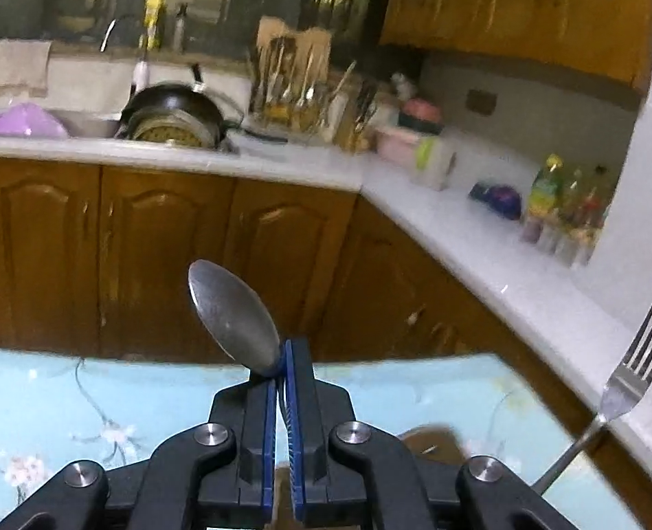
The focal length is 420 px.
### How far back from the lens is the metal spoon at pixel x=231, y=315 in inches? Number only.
4.4

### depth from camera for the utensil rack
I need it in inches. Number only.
55.8

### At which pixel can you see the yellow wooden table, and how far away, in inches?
not visible

